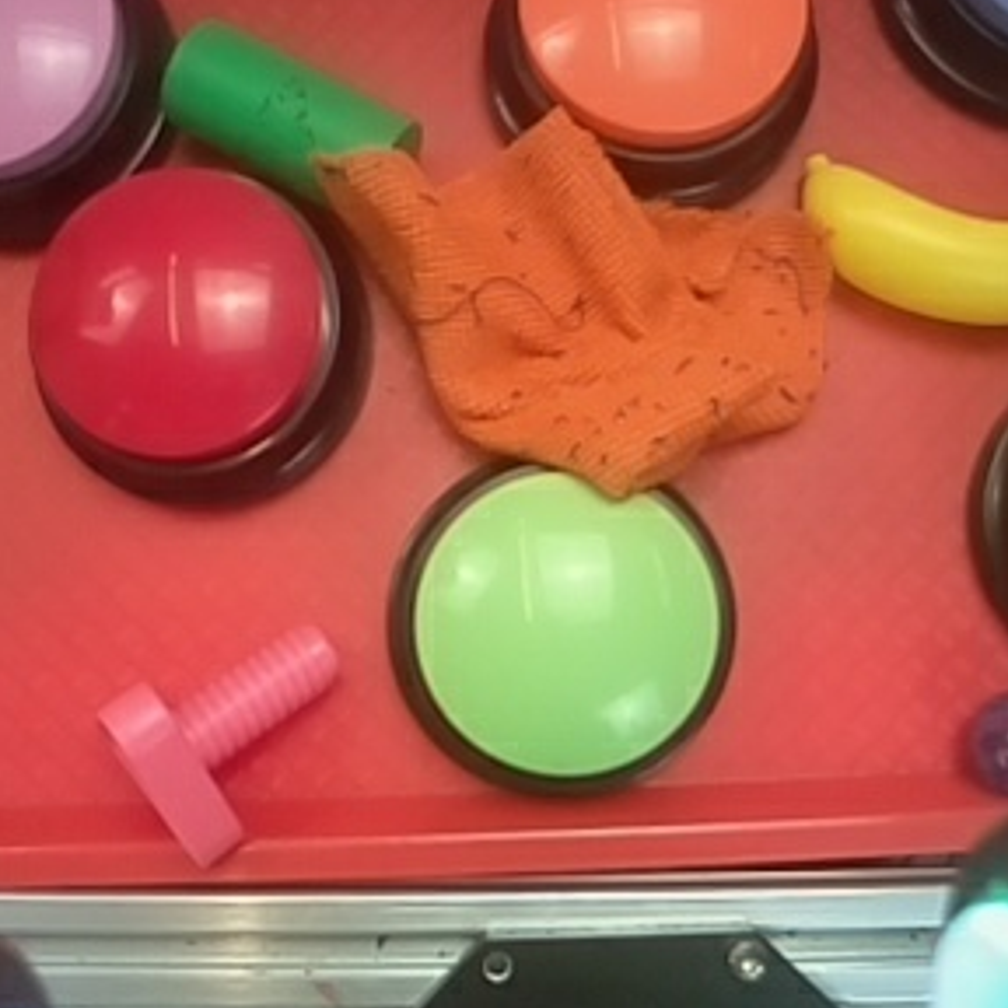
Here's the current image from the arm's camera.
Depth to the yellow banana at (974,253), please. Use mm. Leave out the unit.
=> 281
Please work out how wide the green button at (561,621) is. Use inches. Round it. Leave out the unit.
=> 3
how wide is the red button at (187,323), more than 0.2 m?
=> Nope.
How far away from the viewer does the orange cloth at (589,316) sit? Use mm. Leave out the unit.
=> 284
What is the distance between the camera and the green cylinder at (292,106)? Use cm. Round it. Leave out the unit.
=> 27
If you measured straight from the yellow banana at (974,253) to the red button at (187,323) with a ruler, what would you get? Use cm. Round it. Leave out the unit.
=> 19
